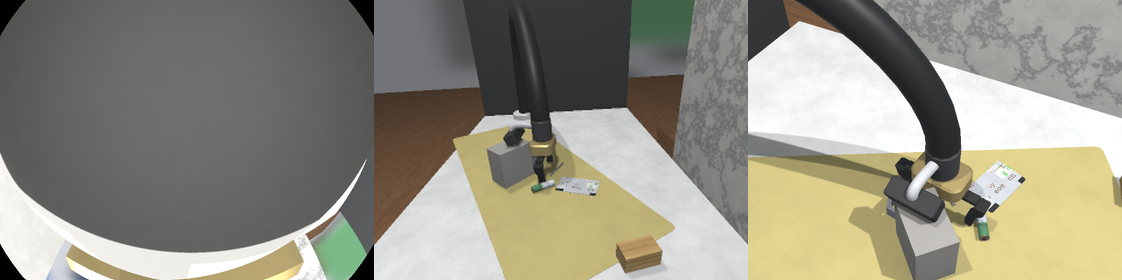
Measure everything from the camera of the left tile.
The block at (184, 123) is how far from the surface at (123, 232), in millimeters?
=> Approximately 7 mm.
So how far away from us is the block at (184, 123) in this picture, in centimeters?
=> Approximately 0.3 cm.
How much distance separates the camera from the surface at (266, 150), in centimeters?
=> Approximately 0.3 cm.
